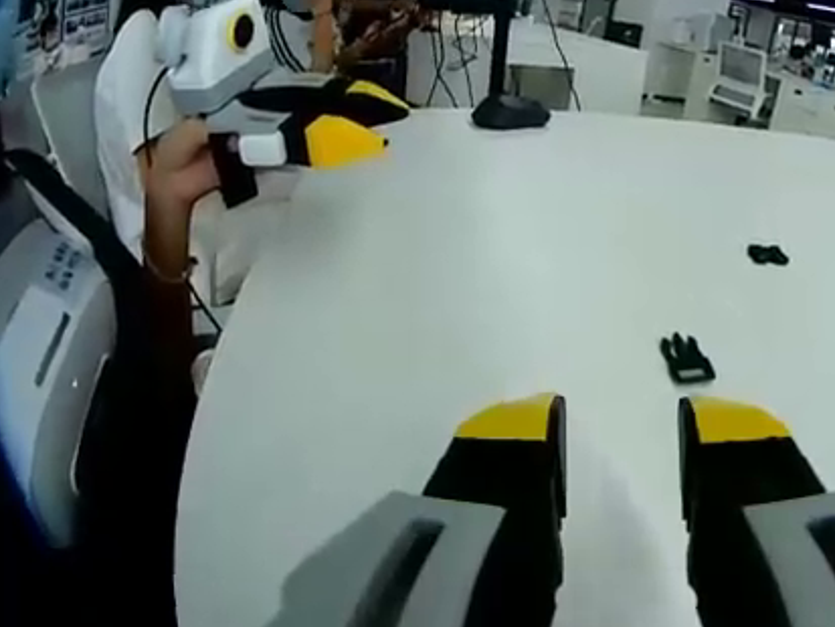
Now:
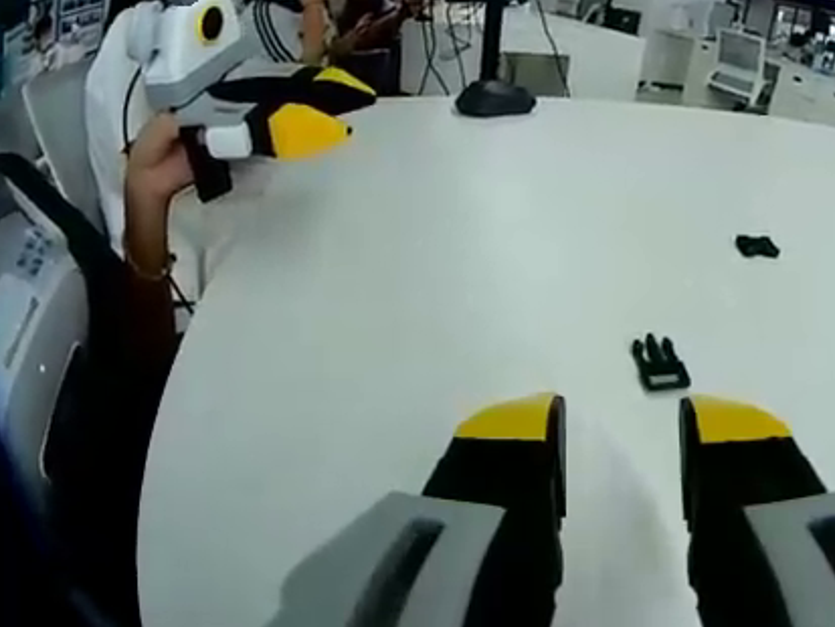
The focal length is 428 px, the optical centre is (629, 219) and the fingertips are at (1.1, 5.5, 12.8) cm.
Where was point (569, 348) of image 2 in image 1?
[581, 353]
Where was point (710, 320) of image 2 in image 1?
[723, 324]
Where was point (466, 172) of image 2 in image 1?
[483, 183]
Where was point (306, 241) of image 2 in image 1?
[332, 249]
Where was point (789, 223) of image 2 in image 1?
[795, 231]
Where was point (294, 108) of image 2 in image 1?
[329, 119]
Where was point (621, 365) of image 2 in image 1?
[644, 363]
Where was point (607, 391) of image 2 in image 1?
[615, 391]
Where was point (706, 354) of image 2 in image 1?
[725, 354]
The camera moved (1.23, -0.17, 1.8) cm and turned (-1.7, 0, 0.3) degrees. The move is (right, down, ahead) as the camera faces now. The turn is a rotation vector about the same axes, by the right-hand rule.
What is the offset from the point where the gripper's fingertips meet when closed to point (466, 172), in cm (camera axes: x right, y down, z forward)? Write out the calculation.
In image 1: (483, 183)
Lens distortion: too large to triangulate
Estimated depth ~ 32.7 cm
Right of the camera ~ -13.2 cm
Down from the camera ~ -3.8 cm
Offset = (right, down, depth) - fingertips = (-13.2, -3.8, 32.7) - (1.1, 5.5, 12.8) = (-14.3, -9.3, 19.9) cm
If I closed now, would that point be between the fingertips? no
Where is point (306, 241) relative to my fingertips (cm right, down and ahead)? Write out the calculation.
In image 1: (332, 249)
Lens distortion: too large to triangulate
Estimated depth ~ 20.6 cm
Right of the camera ~ -19.7 cm
Down from the camera ~ 1.3 cm
Offset = (right, down, depth) - fingertips = (-19.7, 1.3, 20.6) - (1.1, 5.5, 12.8) = (-20.8, -4.2, 7.8) cm
If I closed now, would that point be between the fingertips? no
